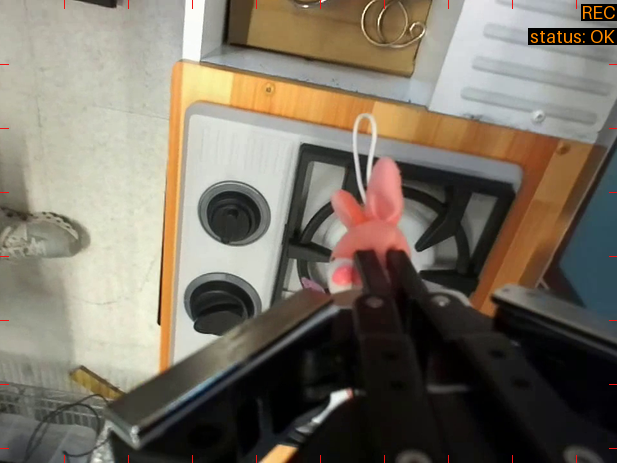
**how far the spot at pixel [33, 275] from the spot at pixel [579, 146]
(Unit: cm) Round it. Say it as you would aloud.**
one hundred thirteen centimetres

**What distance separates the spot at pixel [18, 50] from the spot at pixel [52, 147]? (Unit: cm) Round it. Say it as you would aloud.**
eighteen centimetres

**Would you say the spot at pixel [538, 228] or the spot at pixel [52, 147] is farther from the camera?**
the spot at pixel [52, 147]

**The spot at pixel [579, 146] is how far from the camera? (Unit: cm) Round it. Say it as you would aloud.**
thirty centimetres

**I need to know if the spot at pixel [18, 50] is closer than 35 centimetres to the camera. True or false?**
false

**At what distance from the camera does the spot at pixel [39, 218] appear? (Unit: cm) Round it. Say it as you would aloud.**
ninety-eight centimetres

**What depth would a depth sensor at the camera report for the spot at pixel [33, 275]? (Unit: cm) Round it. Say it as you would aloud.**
one hundred eight centimetres

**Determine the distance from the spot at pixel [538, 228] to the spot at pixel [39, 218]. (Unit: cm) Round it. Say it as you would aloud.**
ninety-seven centimetres

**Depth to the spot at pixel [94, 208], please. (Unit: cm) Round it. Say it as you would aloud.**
ninety-nine centimetres

